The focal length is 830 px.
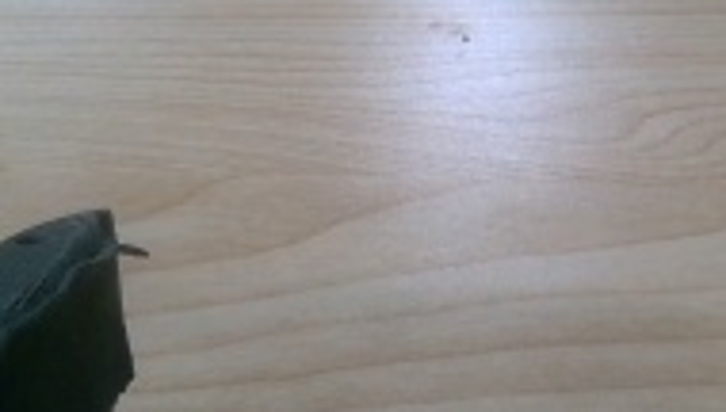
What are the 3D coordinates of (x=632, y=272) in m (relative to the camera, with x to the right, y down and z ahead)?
(0.053, 0.013, 0.162)

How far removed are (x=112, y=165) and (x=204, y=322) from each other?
5.1 centimetres

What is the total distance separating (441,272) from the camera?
16.3 cm

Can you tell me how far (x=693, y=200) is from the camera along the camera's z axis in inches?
6.95

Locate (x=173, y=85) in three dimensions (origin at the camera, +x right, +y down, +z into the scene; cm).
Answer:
(-4.7, -3.0, 20.8)

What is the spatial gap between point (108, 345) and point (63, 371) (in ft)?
0.035

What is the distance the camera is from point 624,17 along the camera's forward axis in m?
0.230

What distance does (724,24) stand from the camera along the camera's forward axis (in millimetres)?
227

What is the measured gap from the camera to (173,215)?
0.573ft

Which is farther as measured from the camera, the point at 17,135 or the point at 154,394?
the point at 17,135

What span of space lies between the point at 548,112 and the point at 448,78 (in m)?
0.027

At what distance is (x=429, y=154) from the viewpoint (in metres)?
0.188

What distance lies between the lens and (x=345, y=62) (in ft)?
0.705

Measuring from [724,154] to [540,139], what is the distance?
0.042 meters

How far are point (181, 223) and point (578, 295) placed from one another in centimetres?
8.1

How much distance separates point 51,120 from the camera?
19.8 centimetres

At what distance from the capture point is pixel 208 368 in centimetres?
14.7

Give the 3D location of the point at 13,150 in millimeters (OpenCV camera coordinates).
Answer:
(-79, -13, 190)

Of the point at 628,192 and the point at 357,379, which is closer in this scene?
the point at 357,379

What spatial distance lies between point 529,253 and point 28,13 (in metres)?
0.156
